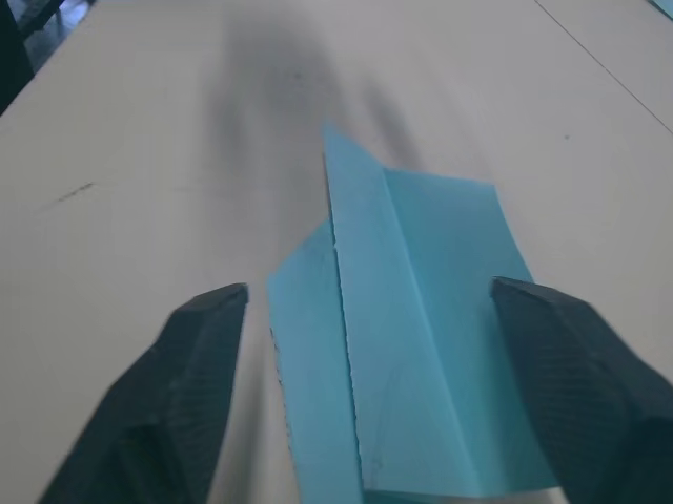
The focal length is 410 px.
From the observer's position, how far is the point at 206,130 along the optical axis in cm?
18.3

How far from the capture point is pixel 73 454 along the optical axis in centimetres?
5.7

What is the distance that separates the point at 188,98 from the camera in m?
0.19

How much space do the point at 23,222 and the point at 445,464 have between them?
14.9cm

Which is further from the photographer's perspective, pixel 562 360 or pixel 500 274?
pixel 500 274

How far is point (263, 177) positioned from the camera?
0.571ft

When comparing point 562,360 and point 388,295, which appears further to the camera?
point 388,295

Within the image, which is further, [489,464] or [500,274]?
[500,274]

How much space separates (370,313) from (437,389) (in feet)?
0.09

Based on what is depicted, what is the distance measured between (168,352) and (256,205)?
0.334ft

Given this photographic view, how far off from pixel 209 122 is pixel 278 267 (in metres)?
0.09

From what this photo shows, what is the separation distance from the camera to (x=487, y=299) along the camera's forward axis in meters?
0.12

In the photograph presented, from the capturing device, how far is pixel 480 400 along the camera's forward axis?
0.308ft

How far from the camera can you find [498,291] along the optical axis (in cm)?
10.2

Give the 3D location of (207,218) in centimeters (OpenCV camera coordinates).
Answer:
(-4.8, -1.2, 15.4)

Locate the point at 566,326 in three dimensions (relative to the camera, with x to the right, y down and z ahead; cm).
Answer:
(4.1, 1.3, 7.2)

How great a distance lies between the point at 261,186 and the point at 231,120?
44 mm

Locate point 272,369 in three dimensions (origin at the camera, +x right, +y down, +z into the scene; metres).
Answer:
(-0.019, 0.035, 0.122)

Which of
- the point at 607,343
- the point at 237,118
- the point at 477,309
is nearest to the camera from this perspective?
the point at 607,343

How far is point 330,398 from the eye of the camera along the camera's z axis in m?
0.11

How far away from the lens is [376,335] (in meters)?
0.10

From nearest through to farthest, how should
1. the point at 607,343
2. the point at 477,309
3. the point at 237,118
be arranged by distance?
1. the point at 607,343
2. the point at 477,309
3. the point at 237,118
